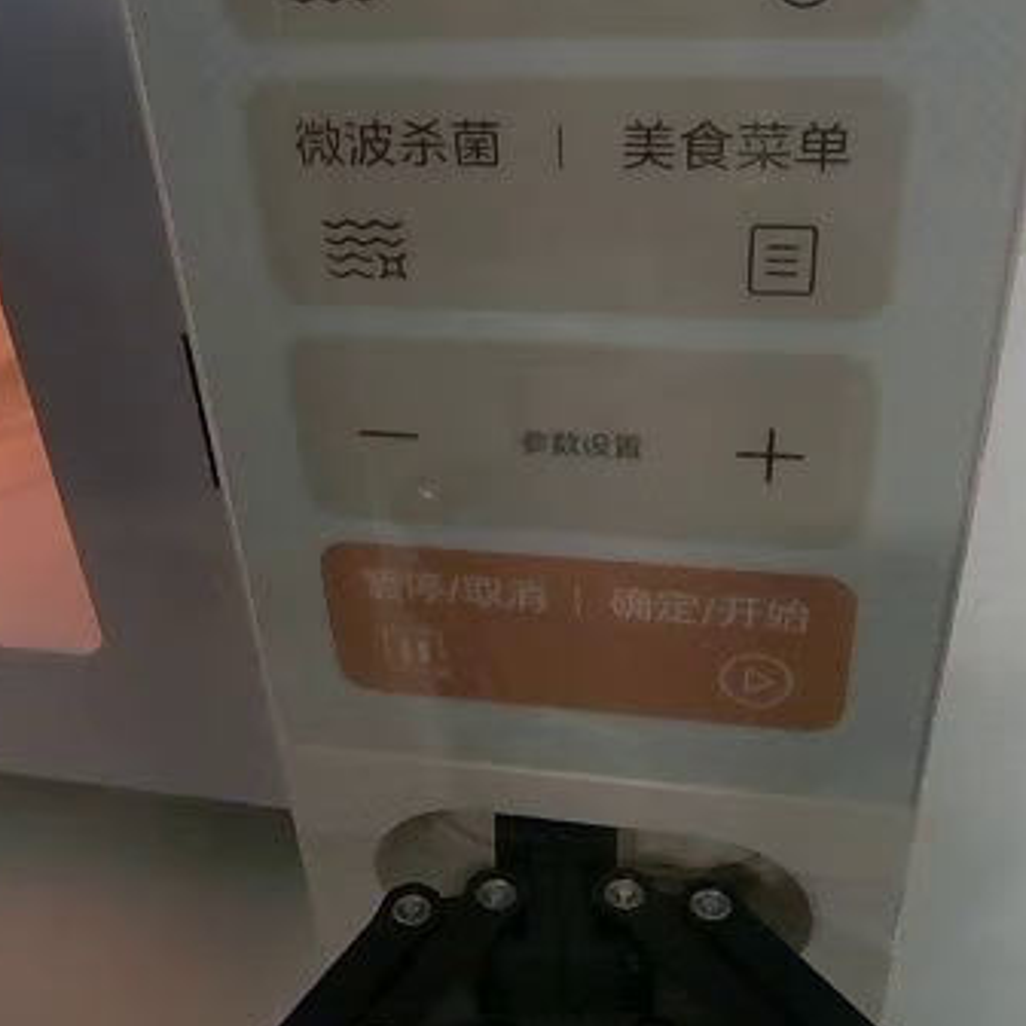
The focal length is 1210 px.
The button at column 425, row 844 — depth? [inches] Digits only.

5.9

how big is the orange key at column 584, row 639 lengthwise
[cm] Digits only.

5.8

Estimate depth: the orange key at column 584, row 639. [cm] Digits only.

13.2

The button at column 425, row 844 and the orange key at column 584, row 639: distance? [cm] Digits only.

3.8

